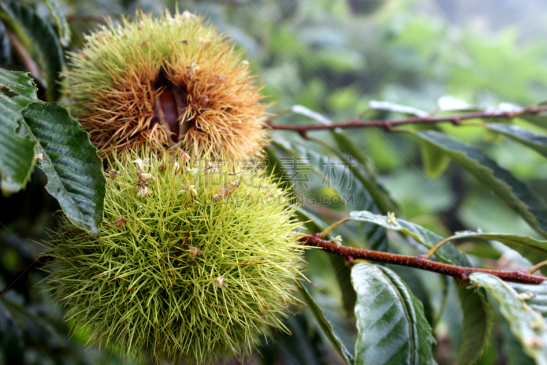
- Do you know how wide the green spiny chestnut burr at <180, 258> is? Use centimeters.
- ~7.4 centimeters
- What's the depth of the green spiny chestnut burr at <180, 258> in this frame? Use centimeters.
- ~11.2 centimeters
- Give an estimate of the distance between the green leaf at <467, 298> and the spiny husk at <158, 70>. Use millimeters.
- ~141 millimeters
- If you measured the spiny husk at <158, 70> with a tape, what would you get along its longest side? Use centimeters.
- ~7.2 centimeters
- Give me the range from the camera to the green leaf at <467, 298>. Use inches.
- ~5.8 inches
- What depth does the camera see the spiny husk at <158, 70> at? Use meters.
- ~0.143 meters
